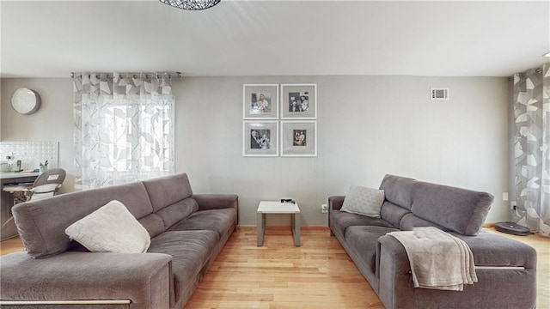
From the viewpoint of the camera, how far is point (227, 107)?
3689mm

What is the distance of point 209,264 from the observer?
7.25 feet

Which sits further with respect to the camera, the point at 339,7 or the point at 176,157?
the point at 176,157

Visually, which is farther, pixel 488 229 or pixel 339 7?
pixel 488 229

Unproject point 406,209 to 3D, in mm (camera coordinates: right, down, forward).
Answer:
(1498, 633, 2553)

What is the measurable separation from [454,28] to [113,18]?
10.9 feet

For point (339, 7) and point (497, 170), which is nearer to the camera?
point (339, 7)

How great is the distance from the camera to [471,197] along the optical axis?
6.07ft

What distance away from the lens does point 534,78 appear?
332cm

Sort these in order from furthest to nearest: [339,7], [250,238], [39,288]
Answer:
1. [250,238]
2. [339,7]
3. [39,288]

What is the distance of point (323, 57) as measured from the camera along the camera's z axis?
9.68 feet

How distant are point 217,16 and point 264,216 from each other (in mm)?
2674

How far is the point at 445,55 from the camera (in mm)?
2871

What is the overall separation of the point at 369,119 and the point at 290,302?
293 cm

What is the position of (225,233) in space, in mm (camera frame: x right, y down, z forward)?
(-592, 941, 2674)

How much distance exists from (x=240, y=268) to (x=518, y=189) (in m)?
4.39

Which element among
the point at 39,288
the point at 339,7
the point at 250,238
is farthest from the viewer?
the point at 250,238

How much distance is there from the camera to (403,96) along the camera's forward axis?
3650 millimetres

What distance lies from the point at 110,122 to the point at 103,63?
34.6 inches

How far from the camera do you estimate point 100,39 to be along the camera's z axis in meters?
2.50

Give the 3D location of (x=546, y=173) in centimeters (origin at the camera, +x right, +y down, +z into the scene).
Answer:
(390, 28, 320)

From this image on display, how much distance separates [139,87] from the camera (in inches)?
139

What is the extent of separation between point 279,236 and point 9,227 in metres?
3.90
